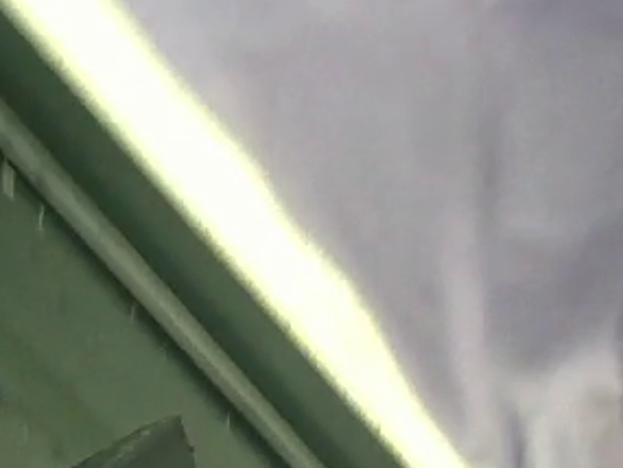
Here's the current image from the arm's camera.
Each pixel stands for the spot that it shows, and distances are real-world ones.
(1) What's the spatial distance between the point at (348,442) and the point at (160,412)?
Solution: The Euclidean distance from the point at (348,442) to the point at (160,412) measures 0.064 m.
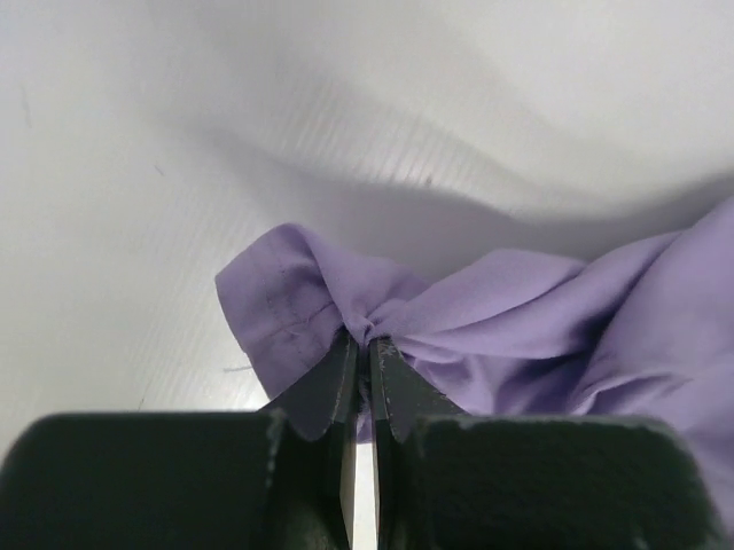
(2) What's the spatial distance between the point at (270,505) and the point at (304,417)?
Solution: The Euclidean distance from the point at (270,505) to the point at (304,417) measures 0.038 m.
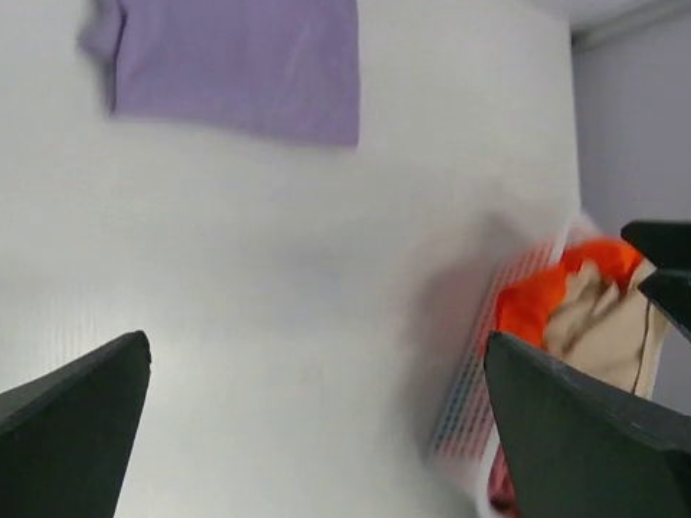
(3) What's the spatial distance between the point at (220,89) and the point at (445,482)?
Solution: The Euclidean distance from the point at (220,89) to the point at (445,482) measures 0.455 m.
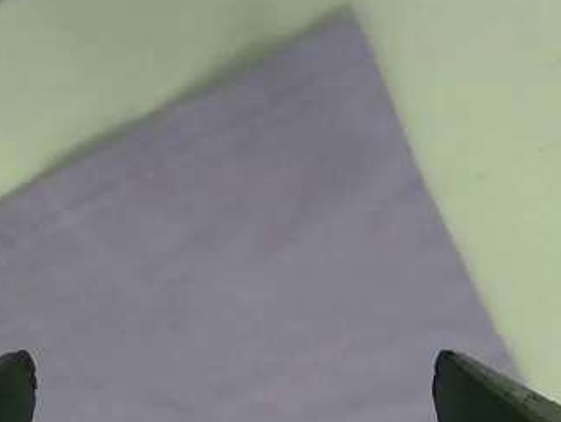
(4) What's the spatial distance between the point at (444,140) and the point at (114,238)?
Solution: The Euclidean distance from the point at (444,140) to the point at (114,238) measures 0.122 m.
